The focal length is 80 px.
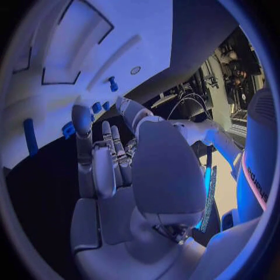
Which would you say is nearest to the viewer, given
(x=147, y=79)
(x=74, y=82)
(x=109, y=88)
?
(x=74, y=82)

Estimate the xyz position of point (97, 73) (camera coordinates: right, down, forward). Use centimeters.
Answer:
(-6.4, -8.2, 9.6)

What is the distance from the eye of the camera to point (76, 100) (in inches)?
4.70

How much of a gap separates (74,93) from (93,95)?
0.155ft

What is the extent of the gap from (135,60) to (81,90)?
0.105 m

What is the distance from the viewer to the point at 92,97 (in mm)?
145

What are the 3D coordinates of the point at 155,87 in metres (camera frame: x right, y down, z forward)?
(0.082, -0.203, 0.345)

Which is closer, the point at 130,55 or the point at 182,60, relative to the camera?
the point at 130,55

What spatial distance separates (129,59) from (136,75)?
0.210ft

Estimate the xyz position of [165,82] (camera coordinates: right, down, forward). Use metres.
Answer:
(0.134, -0.225, 0.331)

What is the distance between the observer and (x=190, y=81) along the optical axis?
1.527 ft

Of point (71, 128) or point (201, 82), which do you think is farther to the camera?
point (201, 82)

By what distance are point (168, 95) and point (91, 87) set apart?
1.460 m

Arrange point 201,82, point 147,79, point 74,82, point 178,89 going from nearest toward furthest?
point 74,82
point 147,79
point 201,82
point 178,89

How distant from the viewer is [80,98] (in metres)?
0.121

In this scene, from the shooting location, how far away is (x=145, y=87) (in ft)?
0.948

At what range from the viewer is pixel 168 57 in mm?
139

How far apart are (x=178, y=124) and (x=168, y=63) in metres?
0.219

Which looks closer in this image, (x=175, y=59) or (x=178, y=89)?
(x=175, y=59)

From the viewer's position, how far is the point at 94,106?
174 mm

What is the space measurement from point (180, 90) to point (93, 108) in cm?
143.7

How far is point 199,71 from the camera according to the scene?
15.47 inches

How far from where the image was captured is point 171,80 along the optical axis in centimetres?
35.2
